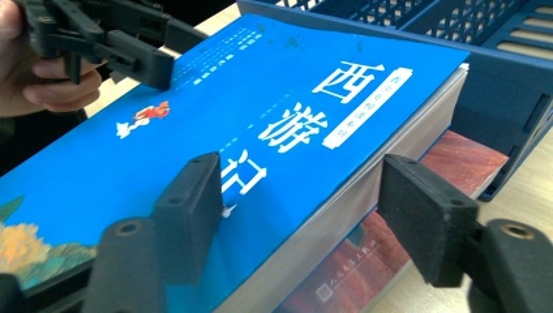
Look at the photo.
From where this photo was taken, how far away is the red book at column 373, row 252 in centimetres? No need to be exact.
The camera is 11 centimeters from the red book at column 373, row 252.

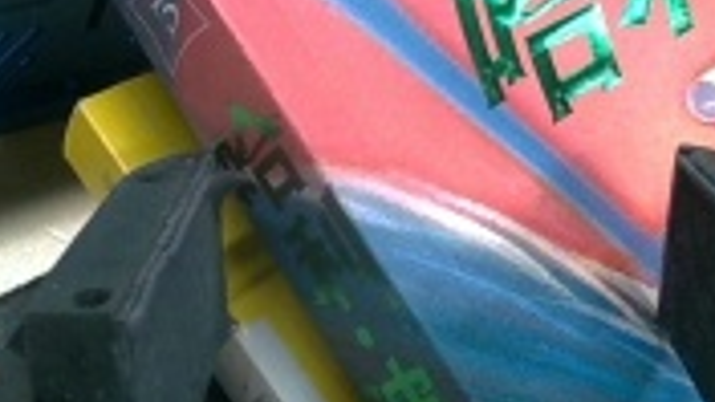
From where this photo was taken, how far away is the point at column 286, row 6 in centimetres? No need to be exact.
The camera is 9 centimeters from the point at column 286, row 6.

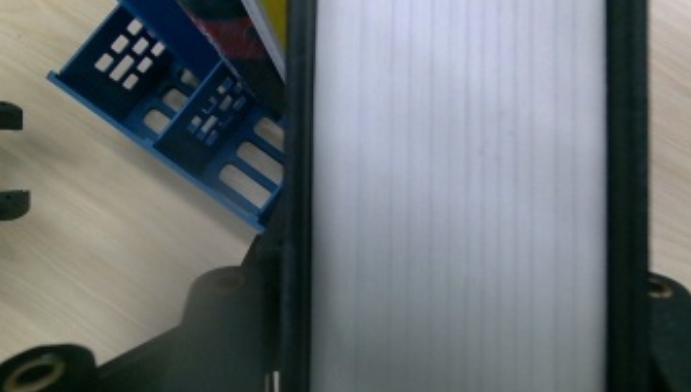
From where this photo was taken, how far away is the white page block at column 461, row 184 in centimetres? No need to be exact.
The camera is 6 centimeters from the white page block at column 461, row 184.

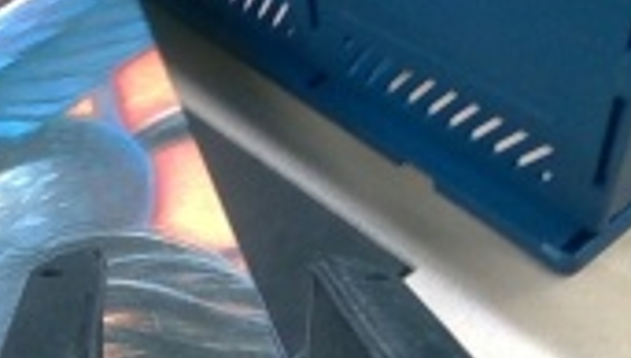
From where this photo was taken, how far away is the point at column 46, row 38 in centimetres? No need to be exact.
The camera is 17 centimeters from the point at column 46, row 38.

